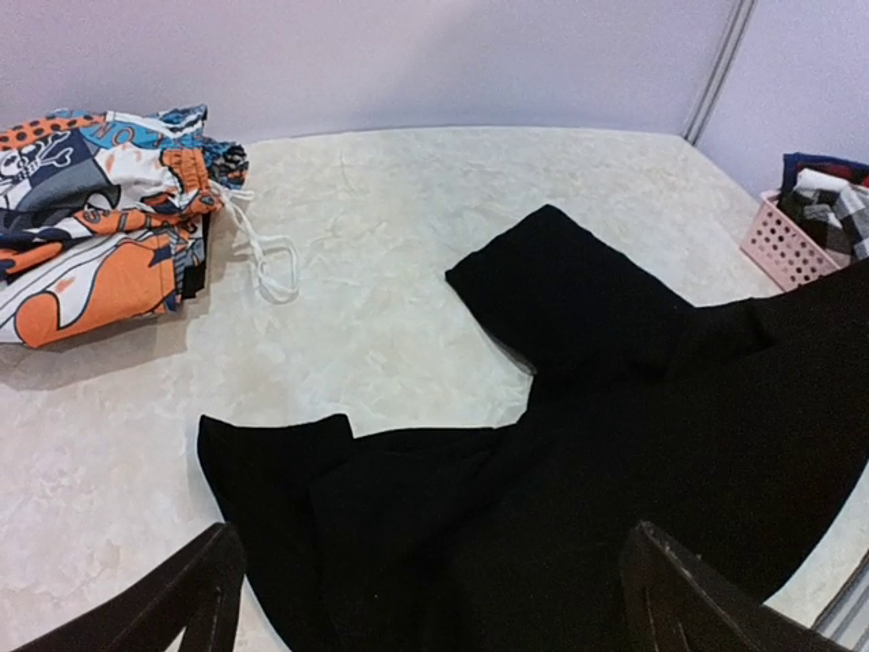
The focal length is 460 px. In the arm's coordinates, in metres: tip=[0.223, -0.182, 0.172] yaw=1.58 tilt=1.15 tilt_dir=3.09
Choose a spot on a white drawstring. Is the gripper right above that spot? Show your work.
White drawstring: at (279, 292)
Where the gripper would land: (387, 611)
Offset right in the picture ≈ -0.103 m
Offset up in the picture ≈ 0.237 m
Picture right, in the arm's axes = (cos(yaw), sin(yaw)) = (cos(1.58), sin(1.58)) = (-0.009, 1.000)
Picture up, in the arm's axes = (-sin(yaw), cos(yaw)) = (-1.000, -0.009)
Move = offset right × picture right + offset up × picture up = -0.103 × (-0.009, 1.000) + 0.237 × (-1.000, -0.009) = (-0.236, -0.105) m
Target = tip + move = (0.223, -0.182) + (-0.236, -0.105) = (-0.013, -0.287) m
Length of the move = √((-0.236)² + (-0.105)²) = 0.258 m
Lined up (within 0.02 m)? 0.258 ≥ 0.02, so no
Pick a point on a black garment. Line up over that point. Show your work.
Black garment: at (459, 550)
Where the gripper would land: (387, 611)
Offset right in the picture ≈ 0.037 m
Offset up in the picture ≈ 0.035 m
Picture right, in the arm's axes = (cos(yaw), sin(yaw)) = (cos(1.58), sin(1.58)) = (-0.009, 1.000)
Picture up, in the arm's axes = (-sin(yaw), cos(yaw)) = (-1.000, -0.009)
Move = offset right × picture right + offset up × picture up = 0.037 × (-0.009, 1.000) + 0.035 × (-1.000, -0.009) = (-0.035, 0.037) m
Target = tip + move = (0.223, -0.182) + (-0.035, 0.037) = (0.188, -0.145) m
Length of the move = √((-0.035)² + 0.037²) = 0.051 m
Lined up before moving (within 0.02 m)? 0.051 ≥ 0.02, so no
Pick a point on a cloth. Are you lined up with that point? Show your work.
Cloth: at (110, 200)
Where the gripper would land: (387, 611)
Offset right in the picture ≈ -0.238 m
Offset up in the picture ≈ 0.235 m
Picture right, in the arm's axes = (cos(yaw), sin(yaw)) = (cos(1.58), sin(1.58)) = (-0.009, 1.000)
Picture up, in the arm's axes = (-sin(yaw), cos(yaw)) = (-1.000, -0.009)
Move = offset right × picture right + offset up × picture up = -0.238 × (-0.009, 1.000) + 0.235 × (-1.000, -0.009) = (-0.233, -0.240) m
Target = tip + move = (0.223, -0.182) + (-0.233, -0.240) = (-0.010, -0.422) m
Length of the move = √((-0.233)² + (-0.240)²) = 0.334 m
Lined up (within 0.02 m)? 0.334 ≥ 0.02, so no
